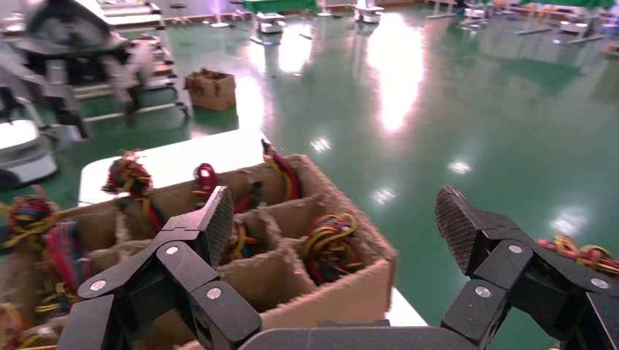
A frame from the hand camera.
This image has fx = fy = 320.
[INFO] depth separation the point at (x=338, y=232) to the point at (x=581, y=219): 1.6 m
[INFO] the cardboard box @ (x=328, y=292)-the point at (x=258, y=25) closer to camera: The cardboard box @ (x=328, y=292)
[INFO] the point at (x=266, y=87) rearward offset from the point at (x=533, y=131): 0.7 m
